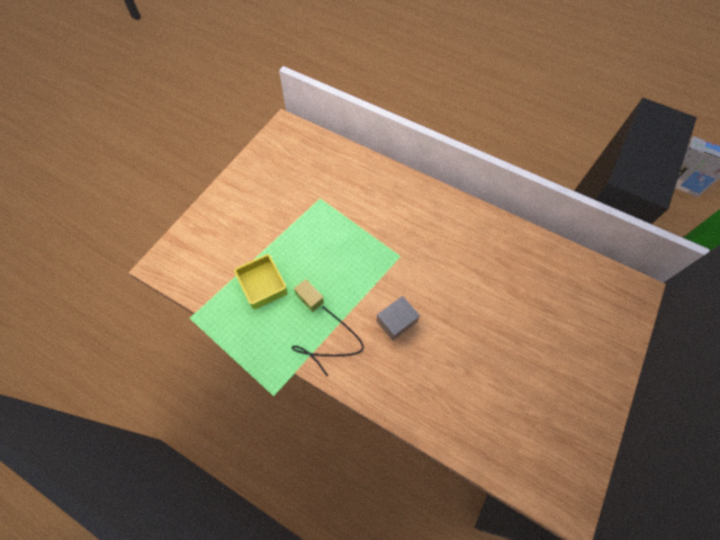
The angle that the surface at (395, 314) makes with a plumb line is 90 deg.
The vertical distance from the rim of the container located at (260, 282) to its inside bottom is 29 mm.
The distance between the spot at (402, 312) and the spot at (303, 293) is 229 mm.
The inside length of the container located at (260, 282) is 94 mm.
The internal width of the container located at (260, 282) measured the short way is 82 mm.
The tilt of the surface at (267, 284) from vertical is 90 deg.
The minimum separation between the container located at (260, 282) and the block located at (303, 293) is 19 mm.
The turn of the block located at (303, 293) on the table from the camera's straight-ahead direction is 45 deg.
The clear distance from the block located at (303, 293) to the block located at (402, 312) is 129 mm.
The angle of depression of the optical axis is 63 deg.
